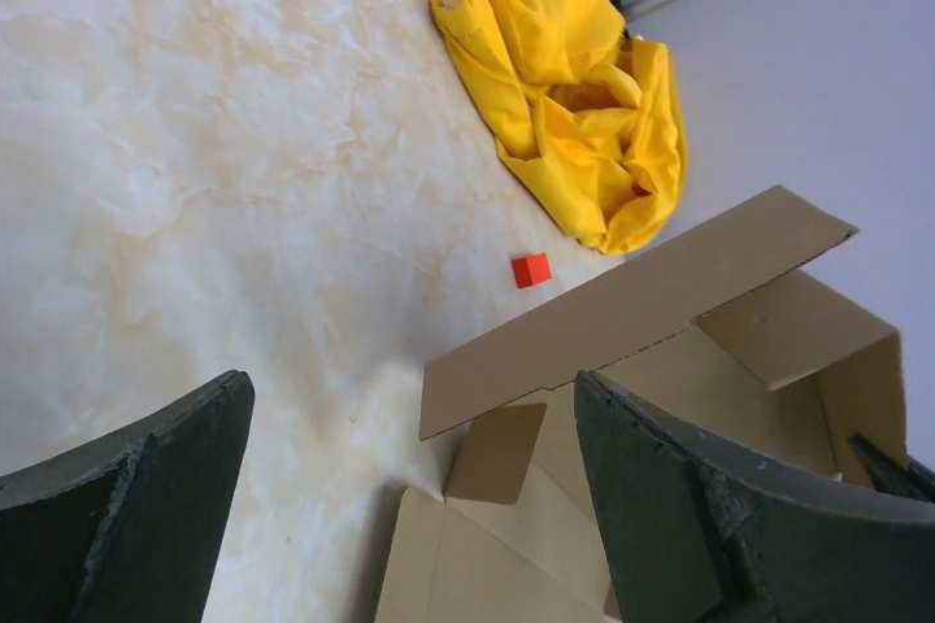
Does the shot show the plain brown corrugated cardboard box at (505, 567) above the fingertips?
No.

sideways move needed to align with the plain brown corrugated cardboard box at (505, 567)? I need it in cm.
Something like 5.8cm to the right.

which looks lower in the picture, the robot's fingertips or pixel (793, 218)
In the picture, the robot's fingertips appear lower than pixel (793, 218).

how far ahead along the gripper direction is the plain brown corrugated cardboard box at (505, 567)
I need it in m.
I'd say 0.020m.

